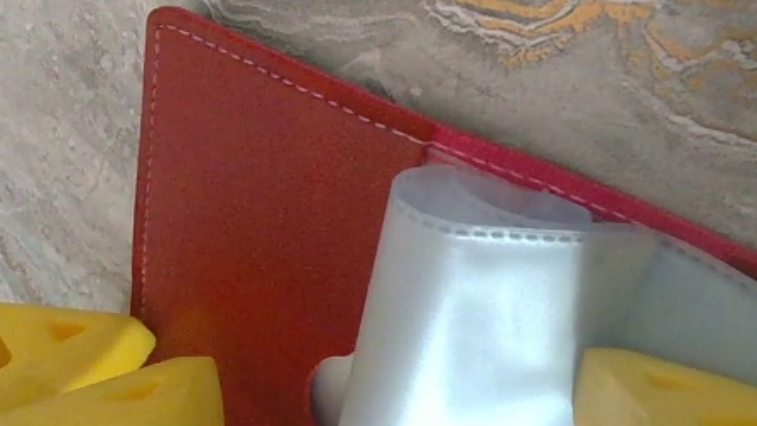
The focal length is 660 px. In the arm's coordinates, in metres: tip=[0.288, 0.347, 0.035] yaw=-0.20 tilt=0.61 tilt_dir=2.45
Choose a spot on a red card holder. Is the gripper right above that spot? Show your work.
Red card holder: at (272, 159)
Where the gripper would land: (401, 383)
Error right in the image ≈ -0.032 m
Error up in the image ≈ 0.027 m
Image right, in the arm's axes = (cos(yaw), sin(yaw)) = (cos(-0.20), sin(-0.20)) = (0.980, -0.199)
Image up, in the arm's axes = (-sin(yaw), cos(yaw)) = (0.199, 0.980)
Move = error right * image right + error up * image up = -0.032 * (0.980, -0.199) + 0.027 * (0.199, 0.980) = (-0.026, 0.033) m
Target = tip + move = (0.288, 0.347) + (-0.026, 0.033) = (0.262, 0.380) m
Distance to move = sqrt((-0.026)^2 + 0.033^2) = 0.042 m
Lined up (within 0.02 m)? 0.042 >= 0.02, so no
